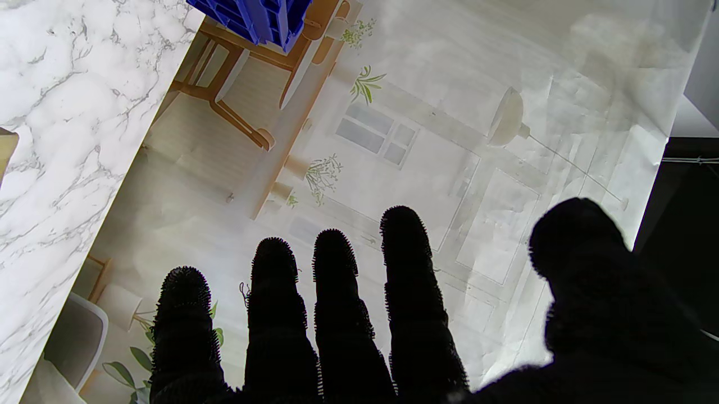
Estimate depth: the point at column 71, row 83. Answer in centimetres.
roughly 26.9 centimetres

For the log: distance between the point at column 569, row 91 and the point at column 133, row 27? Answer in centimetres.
roughly 81.8 centimetres

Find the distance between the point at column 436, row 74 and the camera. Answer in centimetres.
roughly 64.3 centimetres

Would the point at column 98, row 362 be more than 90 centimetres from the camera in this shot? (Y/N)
N

